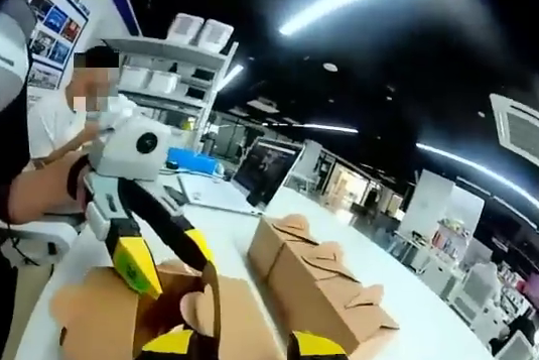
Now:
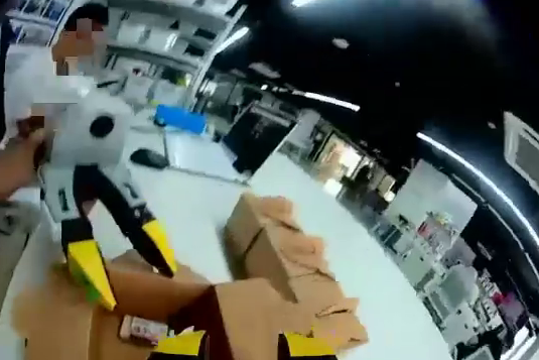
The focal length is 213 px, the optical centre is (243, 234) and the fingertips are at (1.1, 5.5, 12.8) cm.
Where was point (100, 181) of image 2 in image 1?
[142, 193]
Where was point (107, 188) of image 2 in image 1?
[149, 199]
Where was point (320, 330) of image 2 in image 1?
[350, 319]
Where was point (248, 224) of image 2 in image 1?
[270, 242]
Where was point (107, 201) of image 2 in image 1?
[146, 215]
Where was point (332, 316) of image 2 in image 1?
[360, 307]
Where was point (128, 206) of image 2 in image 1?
[169, 215]
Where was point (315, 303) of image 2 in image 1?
[342, 297]
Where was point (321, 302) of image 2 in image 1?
[347, 296]
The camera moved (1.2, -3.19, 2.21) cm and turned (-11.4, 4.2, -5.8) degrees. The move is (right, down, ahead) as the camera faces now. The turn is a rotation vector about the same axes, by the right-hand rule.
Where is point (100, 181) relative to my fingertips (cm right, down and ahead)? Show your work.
Match in image 1: (142, 193)
Lens distortion: too large to triangulate
Estimated depth ≈ 13.4 cm
Right of the camera ≈ -11.1 cm
Down from the camera ≈ -4.2 cm
From the fingertips = (right, down, depth) - fingertips = (-11.1, -4.2, 13.4) - (1.1, 5.5, 12.8) = (-12.2, -9.7, 0.6) cm
Is that point where the fingertips would close? no
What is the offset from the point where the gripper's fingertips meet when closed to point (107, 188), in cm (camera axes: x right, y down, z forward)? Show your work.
Match in image 1: (149, 199)
Lens distortion: too large to triangulate
Estimated depth ≈ 13.9 cm
Right of the camera ≈ -10.7 cm
Down from the camera ≈ -3.6 cm
From the fingertips = (right, down, depth) - fingertips = (-10.7, -3.6, 13.9) - (1.1, 5.5, 12.8) = (-11.8, -9.1, 1.1) cm
Is that point where the fingertips would close? no
